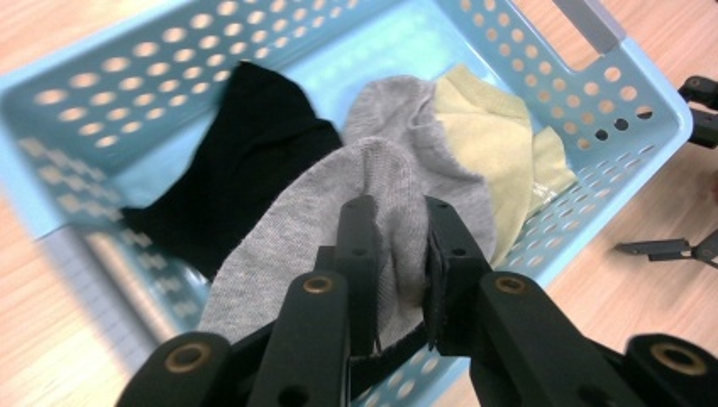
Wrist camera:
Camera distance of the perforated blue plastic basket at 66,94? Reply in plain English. The distance from the camera to the perforated blue plastic basket at 66,94 is 16.5 cm.
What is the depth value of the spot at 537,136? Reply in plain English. The range from the camera to the spot at 537,136 is 27.0 cm.
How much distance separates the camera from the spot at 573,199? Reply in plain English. Along the camera's viewing axis, the spot at 573,199 is 22.6 cm out.
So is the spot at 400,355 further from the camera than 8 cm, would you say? yes
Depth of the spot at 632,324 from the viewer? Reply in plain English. The camera depth at the spot at 632,324 is 26.6 cm.
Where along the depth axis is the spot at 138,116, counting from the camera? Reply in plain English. Seen from the camera, the spot at 138,116 lies at a depth of 20.5 cm.
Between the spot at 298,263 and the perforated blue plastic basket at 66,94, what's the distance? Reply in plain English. The real-world distance between the spot at 298,263 and the perforated blue plastic basket at 66,94 is approximately 14.0 cm.
